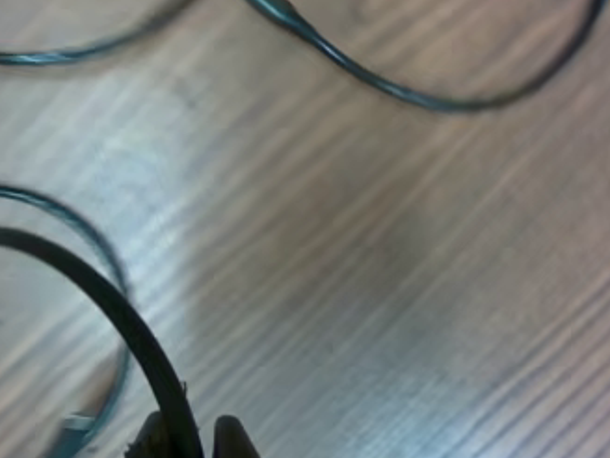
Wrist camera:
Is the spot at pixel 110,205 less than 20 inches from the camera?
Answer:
yes
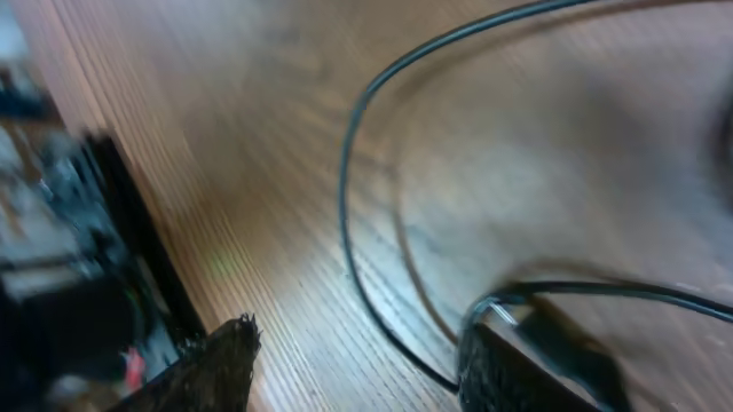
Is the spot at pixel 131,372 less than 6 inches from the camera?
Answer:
no
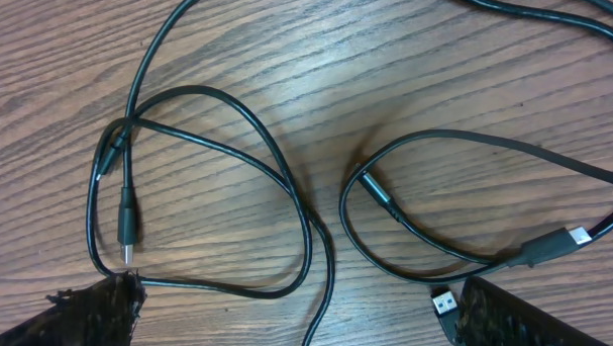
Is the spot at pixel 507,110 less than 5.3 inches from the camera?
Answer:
no
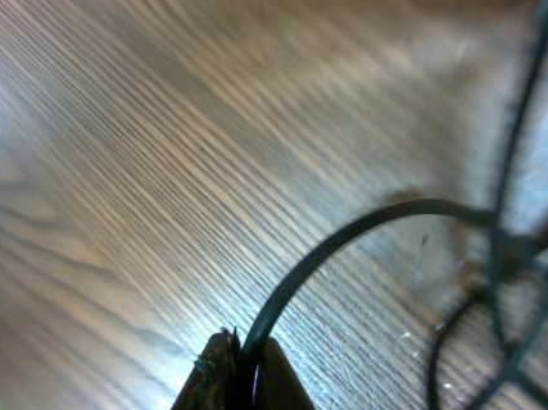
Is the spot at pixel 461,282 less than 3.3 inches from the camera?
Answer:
no
